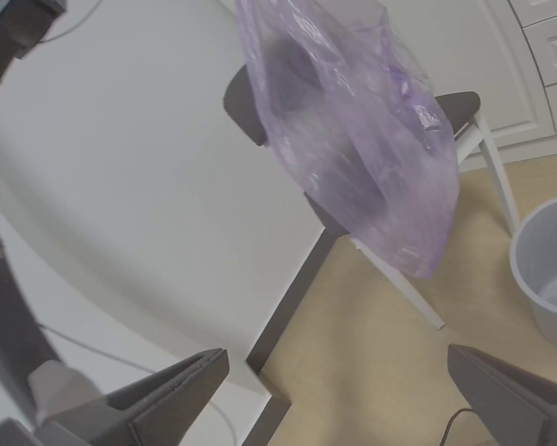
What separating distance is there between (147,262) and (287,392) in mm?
695

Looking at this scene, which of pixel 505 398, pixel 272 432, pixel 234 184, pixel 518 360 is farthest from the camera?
pixel 234 184

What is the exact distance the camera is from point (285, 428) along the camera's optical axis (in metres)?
0.66

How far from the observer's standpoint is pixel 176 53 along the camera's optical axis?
0.94 m

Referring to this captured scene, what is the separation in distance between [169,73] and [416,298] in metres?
1.22

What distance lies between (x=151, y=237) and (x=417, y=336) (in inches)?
37.28

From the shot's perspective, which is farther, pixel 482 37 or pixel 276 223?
pixel 276 223

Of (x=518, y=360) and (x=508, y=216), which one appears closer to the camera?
(x=518, y=360)

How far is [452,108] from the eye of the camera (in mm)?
336

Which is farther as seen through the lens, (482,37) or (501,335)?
(482,37)

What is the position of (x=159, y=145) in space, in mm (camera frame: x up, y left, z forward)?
(300, 477, 905)

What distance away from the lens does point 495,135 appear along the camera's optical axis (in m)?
0.57

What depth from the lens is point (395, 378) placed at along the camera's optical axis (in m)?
0.50

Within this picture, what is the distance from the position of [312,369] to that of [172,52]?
55.77 inches

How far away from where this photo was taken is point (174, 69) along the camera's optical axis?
0.94 m

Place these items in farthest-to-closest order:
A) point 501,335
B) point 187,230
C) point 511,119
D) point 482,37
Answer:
point 187,230
point 511,119
point 482,37
point 501,335

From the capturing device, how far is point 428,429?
0.35m

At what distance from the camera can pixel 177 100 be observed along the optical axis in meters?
0.94

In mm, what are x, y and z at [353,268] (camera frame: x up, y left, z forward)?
(-192, -313, 958)

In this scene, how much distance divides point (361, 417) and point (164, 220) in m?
0.92

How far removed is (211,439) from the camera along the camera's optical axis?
0.59m

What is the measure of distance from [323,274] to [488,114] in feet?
3.09

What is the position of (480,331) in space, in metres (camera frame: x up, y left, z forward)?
(-0.260, -0.464, 0.399)
